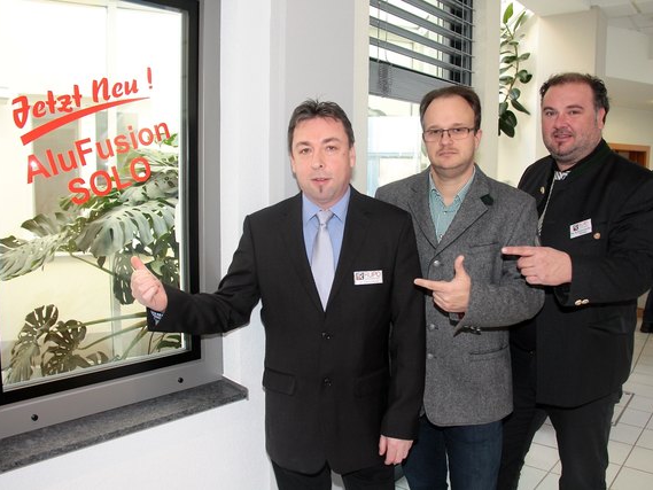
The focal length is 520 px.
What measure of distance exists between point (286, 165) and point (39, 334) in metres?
0.95

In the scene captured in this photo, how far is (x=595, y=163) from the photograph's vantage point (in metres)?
1.83

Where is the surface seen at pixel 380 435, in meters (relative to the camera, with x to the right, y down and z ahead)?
(0.16, 0.56, 1.53)

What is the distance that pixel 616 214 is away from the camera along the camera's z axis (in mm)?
1725

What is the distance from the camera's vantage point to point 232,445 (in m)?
1.81

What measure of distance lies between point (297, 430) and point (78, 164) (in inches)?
40.2

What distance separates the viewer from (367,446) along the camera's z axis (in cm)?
151

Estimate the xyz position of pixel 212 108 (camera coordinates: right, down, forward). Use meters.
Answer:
(-0.40, -0.47, 1.81)

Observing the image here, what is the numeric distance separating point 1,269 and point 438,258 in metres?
1.24

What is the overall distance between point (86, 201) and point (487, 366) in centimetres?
131

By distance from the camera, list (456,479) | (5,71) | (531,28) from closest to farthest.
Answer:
(5,71) < (456,479) < (531,28)

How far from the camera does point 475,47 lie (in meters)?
3.37

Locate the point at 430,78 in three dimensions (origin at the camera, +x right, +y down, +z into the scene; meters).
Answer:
(0.61, -0.97, 3.03)

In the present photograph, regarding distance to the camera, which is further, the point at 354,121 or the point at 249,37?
the point at 354,121

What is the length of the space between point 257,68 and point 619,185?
1275 millimetres

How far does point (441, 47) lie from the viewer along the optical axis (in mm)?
3129

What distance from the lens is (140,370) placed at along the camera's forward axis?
5.65 ft

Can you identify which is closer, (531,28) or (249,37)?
(249,37)

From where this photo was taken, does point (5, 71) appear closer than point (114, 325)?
Yes

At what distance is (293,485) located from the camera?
157 cm

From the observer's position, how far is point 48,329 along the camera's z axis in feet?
5.05

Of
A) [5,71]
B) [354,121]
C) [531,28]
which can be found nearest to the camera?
[5,71]

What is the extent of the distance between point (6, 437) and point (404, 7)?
2.67 metres
